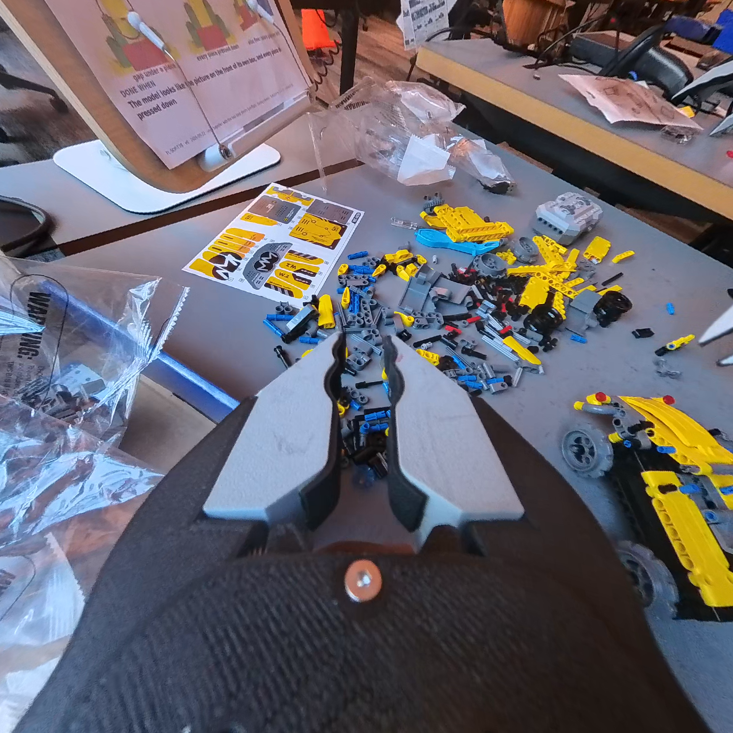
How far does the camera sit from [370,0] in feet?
9.846

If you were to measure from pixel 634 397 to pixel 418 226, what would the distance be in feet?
0.963

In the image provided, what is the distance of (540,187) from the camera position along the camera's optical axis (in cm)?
51.9

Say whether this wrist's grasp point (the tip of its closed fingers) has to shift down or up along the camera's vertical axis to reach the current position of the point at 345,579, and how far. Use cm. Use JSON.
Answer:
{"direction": "down", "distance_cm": 5.0}

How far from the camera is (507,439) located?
8.0cm

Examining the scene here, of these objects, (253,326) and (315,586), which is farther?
(253,326)

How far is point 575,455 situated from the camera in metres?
0.238

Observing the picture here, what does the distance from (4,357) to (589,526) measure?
239mm

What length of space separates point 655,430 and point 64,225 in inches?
21.44

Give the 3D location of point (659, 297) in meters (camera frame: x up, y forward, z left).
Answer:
(0.089, 0.394, -0.375)

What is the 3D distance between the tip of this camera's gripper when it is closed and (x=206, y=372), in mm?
156

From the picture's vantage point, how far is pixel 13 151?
1.402 meters

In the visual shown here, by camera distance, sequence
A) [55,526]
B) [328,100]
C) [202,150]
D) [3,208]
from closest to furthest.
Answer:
[55,526] → [202,150] → [3,208] → [328,100]

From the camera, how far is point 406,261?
0.348m

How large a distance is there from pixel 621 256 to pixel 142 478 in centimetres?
57.2

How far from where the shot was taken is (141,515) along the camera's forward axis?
63 mm

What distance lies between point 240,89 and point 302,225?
0.439ft

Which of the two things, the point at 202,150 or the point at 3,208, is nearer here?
the point at 202,150

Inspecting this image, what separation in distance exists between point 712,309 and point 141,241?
26.80 inches

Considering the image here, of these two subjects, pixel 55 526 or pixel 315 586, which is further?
pixel 55 526

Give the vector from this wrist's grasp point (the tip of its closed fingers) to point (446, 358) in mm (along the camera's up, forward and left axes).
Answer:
(-8, 127, -73)

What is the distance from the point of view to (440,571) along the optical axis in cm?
5.1

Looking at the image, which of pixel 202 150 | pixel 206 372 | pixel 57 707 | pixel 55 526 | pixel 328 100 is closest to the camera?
pixel 57 707

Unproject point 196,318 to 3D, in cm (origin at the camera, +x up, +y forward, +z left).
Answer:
(4.2, 26.8, 14.8)

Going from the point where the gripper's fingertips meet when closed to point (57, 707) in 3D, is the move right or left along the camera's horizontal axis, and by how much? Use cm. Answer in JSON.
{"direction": "left", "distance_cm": 4.1}

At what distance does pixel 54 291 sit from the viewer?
150 mm

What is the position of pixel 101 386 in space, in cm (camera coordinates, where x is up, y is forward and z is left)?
(-1.1, 17.2, 14.8)
